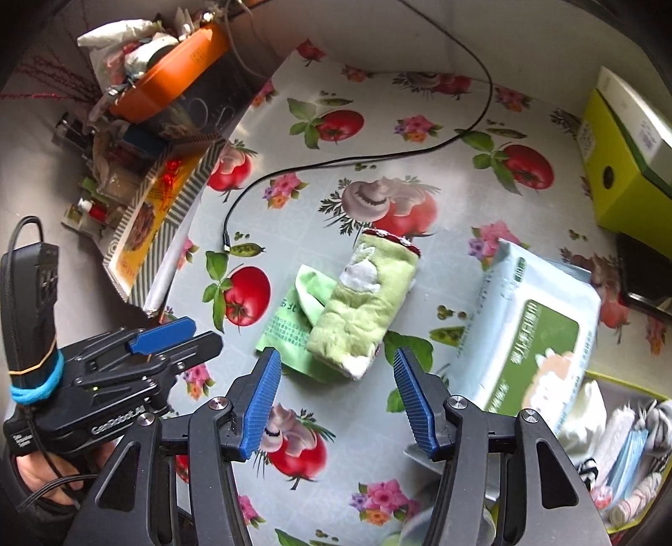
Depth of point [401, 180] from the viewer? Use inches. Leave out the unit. 9.9
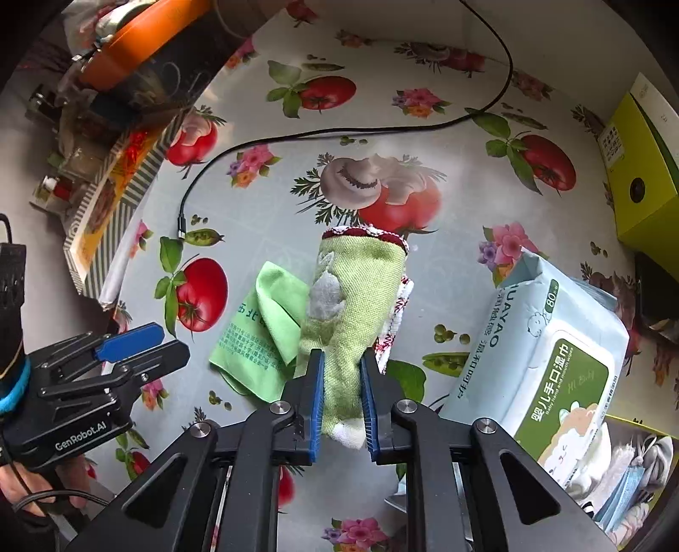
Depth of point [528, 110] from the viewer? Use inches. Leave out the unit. 7.1
